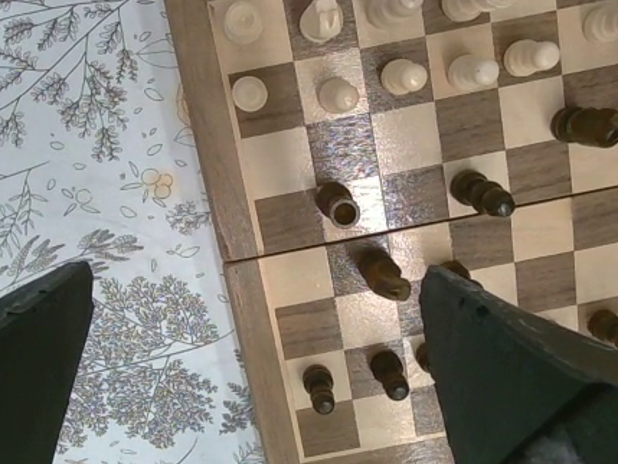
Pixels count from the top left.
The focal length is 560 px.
If arms enter from the left and right edges of the photo and the nearer arm always does the grasp, should the right arm take the brown chessmen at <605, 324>?

yes

If the camera pans steadily, which direction, left or right, makes the varnished board at <569, 257> drop out of view soonest?

left

